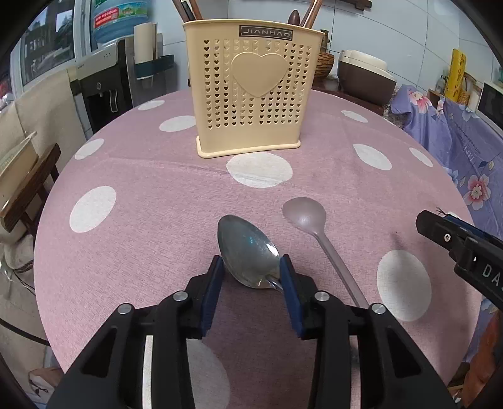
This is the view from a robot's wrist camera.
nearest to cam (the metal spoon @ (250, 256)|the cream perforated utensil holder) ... metal spoon
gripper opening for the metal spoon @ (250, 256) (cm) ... 3
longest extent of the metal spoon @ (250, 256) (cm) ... 6
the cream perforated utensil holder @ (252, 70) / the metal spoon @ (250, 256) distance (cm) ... 16
